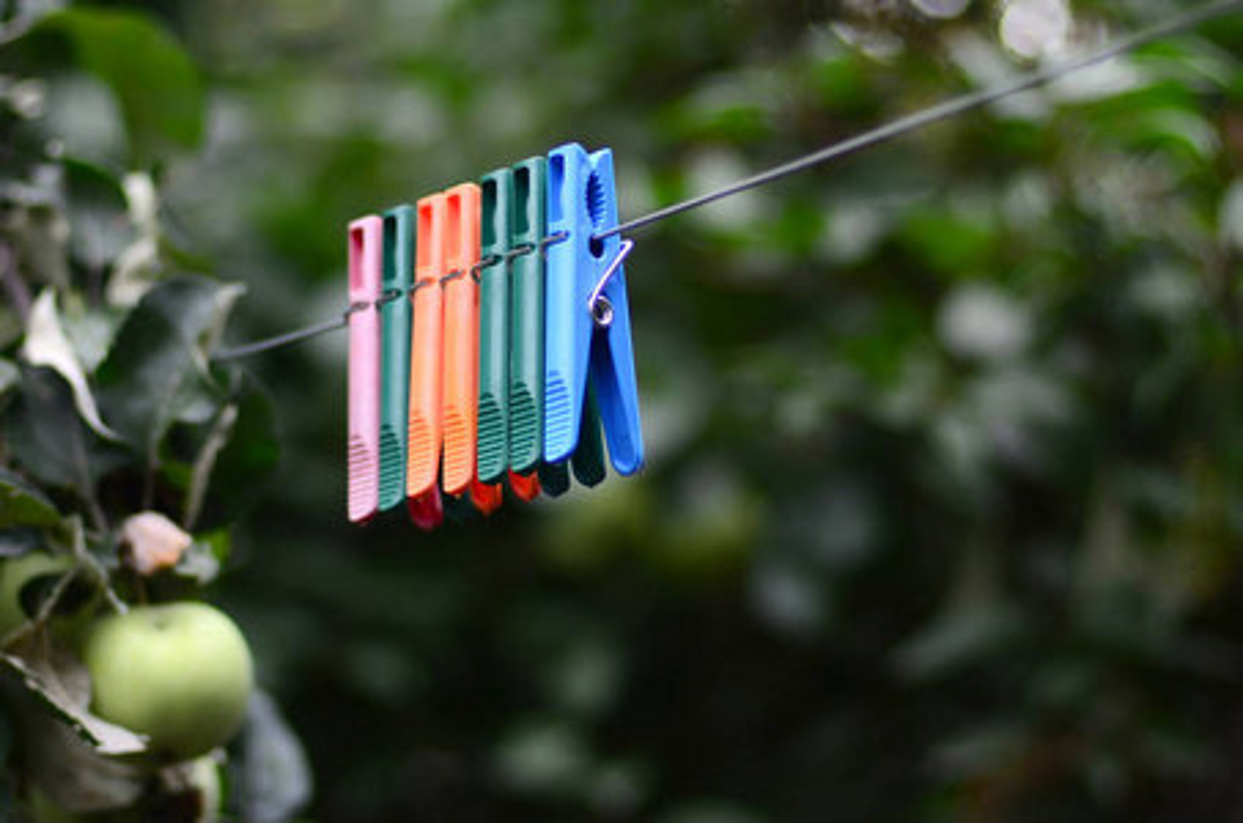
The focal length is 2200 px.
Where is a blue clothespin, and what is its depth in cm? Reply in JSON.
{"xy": [588, 311], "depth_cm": 50.2}
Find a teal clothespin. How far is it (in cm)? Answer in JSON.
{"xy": [396, 355], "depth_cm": 54.5}
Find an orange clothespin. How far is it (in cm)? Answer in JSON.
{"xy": [462, 336], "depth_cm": 52.1}
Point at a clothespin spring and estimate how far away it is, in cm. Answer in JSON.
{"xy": [596, 292], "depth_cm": 50.2}
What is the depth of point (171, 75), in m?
0.711
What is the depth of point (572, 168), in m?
0.507
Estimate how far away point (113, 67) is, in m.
0.703
